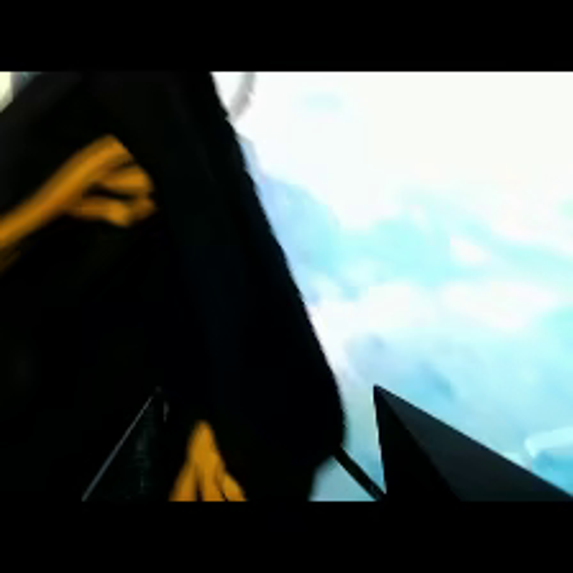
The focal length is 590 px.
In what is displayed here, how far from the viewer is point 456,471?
0.12 metres

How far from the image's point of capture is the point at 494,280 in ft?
0.77

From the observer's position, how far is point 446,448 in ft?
0.41

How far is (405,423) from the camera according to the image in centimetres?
13.9

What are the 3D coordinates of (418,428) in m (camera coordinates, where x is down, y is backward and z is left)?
(0.026, -0.136, -0.039)

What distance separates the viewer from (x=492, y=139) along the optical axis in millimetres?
234

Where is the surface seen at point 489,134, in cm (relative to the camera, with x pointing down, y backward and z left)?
(-7.3, -23.4, -9.6)

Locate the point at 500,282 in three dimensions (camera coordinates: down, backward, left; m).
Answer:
(-0.014, -0.235, -0.100)

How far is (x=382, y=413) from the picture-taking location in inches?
6.18

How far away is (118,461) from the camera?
13.3cm

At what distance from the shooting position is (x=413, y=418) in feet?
0.47

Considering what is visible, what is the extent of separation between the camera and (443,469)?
0.394 feet
